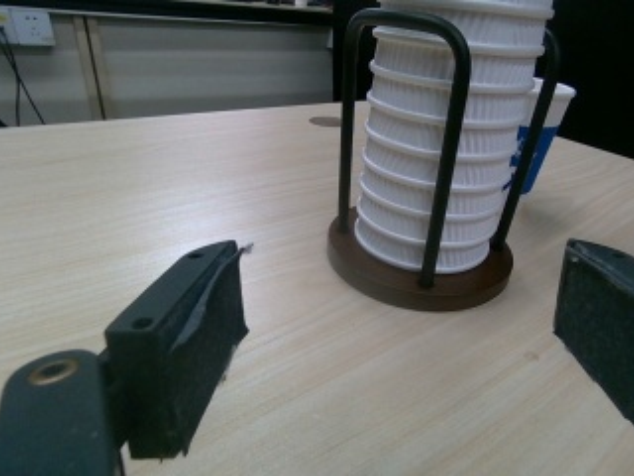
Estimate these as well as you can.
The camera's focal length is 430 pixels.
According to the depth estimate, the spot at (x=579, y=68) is 71.1 cm from the camera.
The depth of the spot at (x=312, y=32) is 179.8 cm.
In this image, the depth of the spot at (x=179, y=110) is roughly 163.5 cm.
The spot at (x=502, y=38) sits 16.3 cm from the camera.
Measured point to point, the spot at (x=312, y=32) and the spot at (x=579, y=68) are 131.2 cm apart.
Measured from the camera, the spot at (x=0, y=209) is 28.2 cm away.
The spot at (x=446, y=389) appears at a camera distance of 16.5 cm.
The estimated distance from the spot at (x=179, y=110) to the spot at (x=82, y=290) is 155.5 cm.
